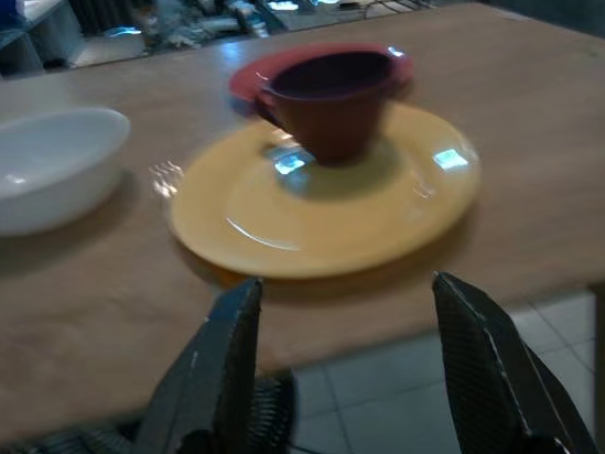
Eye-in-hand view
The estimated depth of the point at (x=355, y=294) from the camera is 9.8 inches.
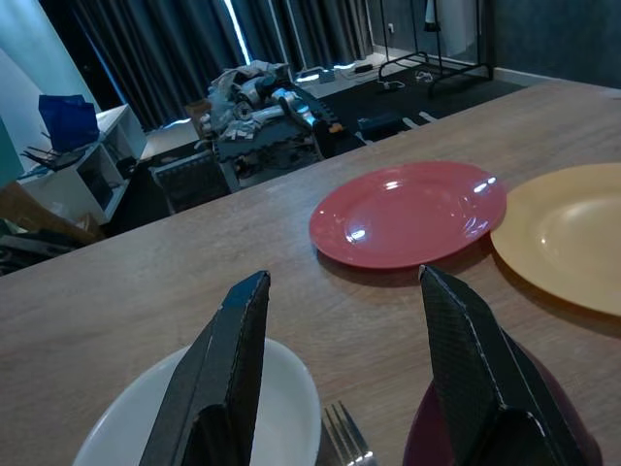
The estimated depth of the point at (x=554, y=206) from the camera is 14.7 inches.
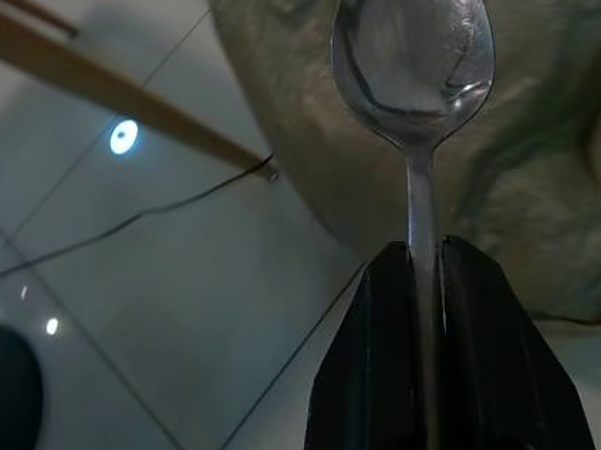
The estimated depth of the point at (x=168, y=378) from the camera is 34.8 inches.
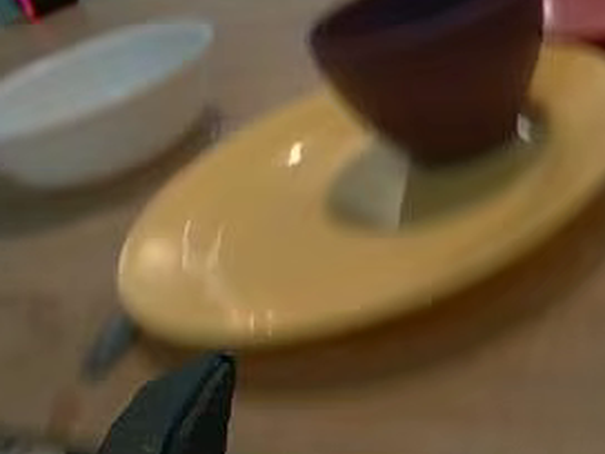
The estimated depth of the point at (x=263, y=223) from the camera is 14.4 inches.
